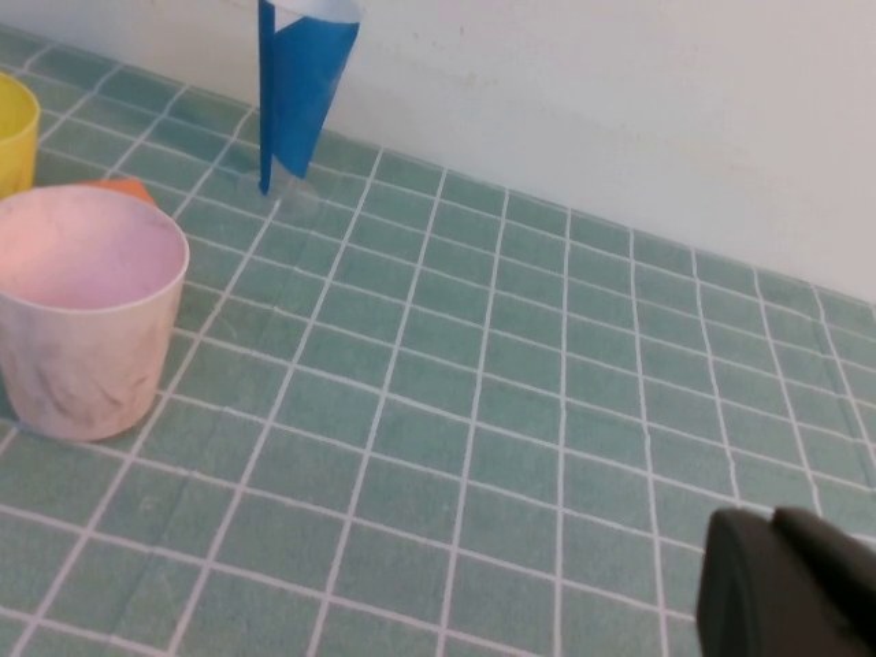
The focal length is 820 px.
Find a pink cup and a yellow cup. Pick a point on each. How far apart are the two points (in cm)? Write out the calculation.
Pink cup: pixel (92, 259), depth ≈ 36.7 cm
Yellow cup: pixel (19, 153), depth ≈ 37.5 cm
Difference in the image plane ≈ 6.0 cm
Depth difference = 37.5 - 36.7 = 0.8 cm
Total distance = √(difference in the image plane² + depth difference²) = √(6.0² + 0.8²) = 6.1 cm
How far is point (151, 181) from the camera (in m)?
0.513
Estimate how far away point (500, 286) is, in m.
0.538
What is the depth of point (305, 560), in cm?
35.4
